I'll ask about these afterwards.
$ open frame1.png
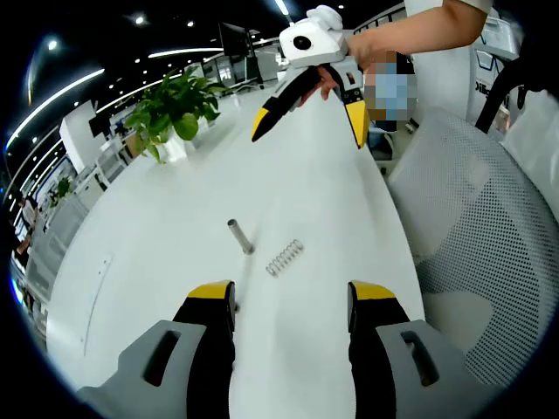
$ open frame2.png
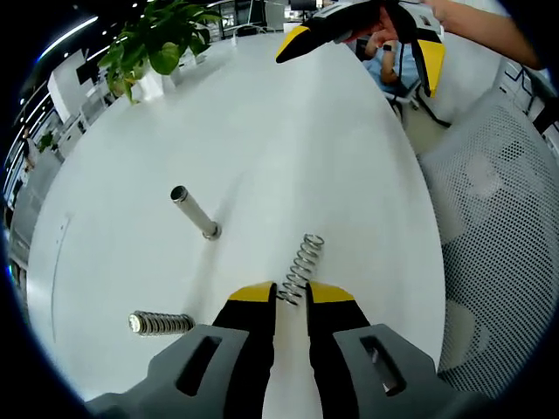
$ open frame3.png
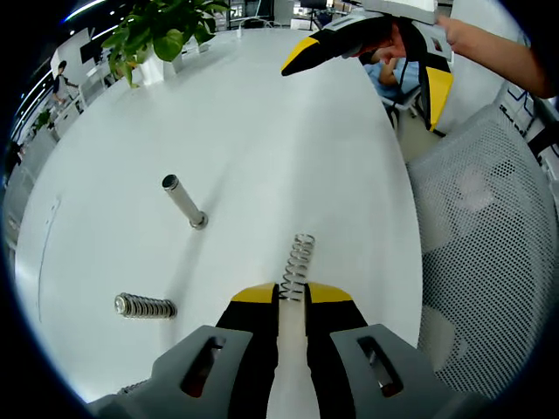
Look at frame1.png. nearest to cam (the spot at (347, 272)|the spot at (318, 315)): The spot at (318, 315)
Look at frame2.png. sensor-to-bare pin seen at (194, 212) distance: 0.11 m
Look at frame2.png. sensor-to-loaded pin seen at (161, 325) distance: 0.07 m
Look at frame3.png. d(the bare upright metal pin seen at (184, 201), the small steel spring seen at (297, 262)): 0.09 m
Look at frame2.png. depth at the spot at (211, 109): 0.26 m
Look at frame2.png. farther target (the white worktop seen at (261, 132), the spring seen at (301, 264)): The white worktop
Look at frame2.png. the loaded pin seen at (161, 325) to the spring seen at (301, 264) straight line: 0.10 m
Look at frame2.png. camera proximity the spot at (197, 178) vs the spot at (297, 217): The spot at (297, 217)
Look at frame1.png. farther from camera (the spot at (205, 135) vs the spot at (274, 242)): The spot at (205, 135)
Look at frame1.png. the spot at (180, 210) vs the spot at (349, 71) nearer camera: The spot at (349, 71)
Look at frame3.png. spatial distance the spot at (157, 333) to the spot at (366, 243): 0.19 m
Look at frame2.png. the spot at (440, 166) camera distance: 0.16 m
